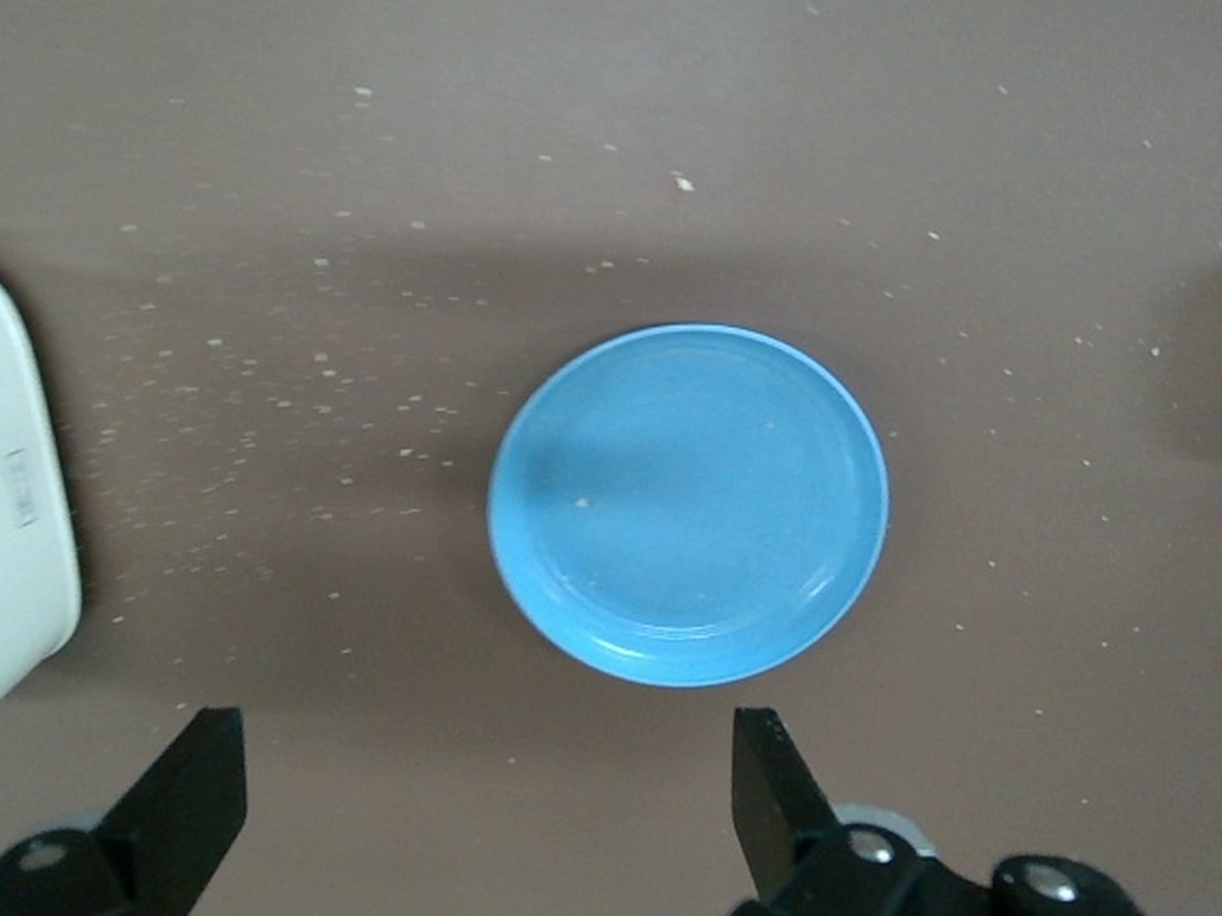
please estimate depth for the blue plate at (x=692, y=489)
~42.8 centimeters
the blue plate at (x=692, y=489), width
~19.9 centimeters
